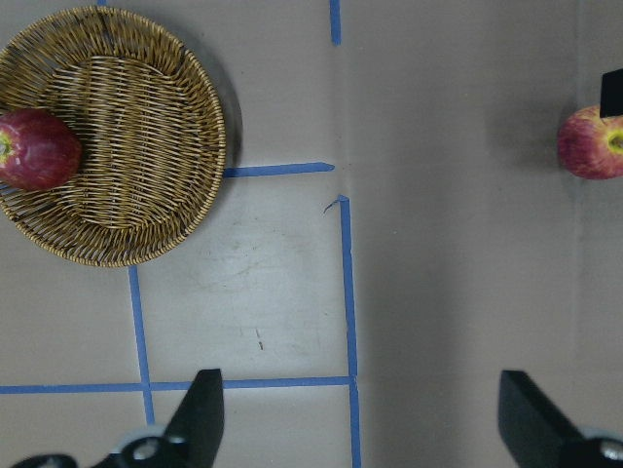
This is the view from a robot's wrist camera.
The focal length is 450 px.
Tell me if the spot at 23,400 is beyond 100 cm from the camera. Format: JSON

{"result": false}

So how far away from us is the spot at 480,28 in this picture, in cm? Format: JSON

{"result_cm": 45}

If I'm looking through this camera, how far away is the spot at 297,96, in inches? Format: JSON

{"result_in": 18}

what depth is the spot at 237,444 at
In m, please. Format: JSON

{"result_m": 0.52}

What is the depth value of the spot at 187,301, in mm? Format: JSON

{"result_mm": 495}

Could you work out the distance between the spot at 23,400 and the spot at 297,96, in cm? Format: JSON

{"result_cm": 47}

